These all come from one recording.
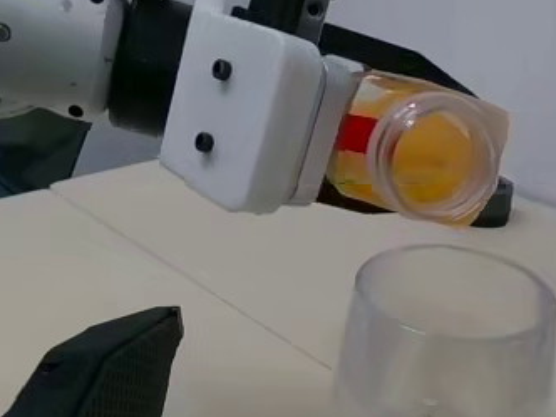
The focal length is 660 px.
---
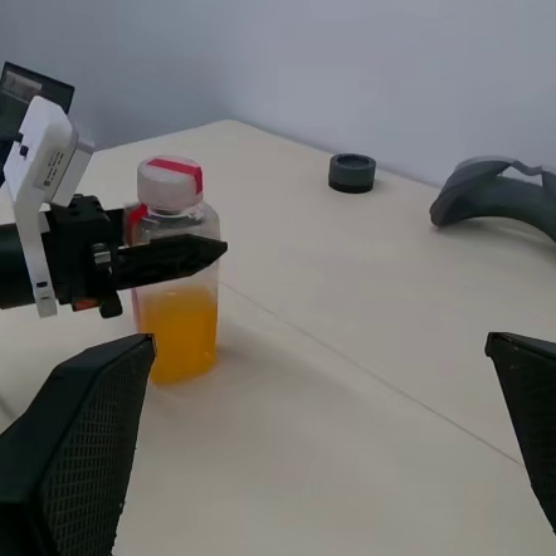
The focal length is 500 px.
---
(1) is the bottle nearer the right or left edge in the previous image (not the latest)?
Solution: right
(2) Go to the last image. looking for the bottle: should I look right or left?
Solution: left
